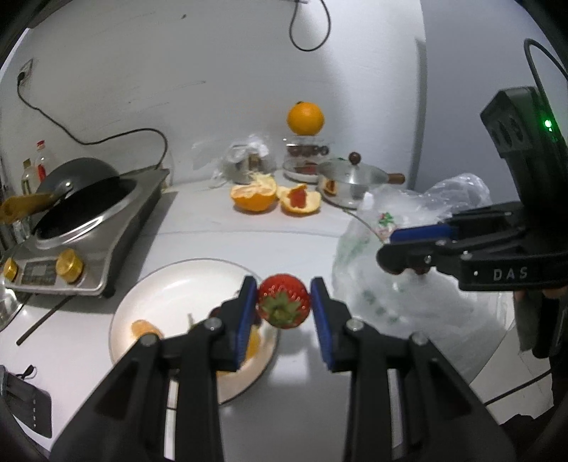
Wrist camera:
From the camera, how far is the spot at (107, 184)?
361 mm
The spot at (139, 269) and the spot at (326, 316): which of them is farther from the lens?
the spot at (139, 269)
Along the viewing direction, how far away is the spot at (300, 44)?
484 mm
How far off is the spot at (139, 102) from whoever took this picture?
439 mm
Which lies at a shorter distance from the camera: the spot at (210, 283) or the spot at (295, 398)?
the spot at (295, 398)
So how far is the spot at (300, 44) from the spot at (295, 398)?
786 mm
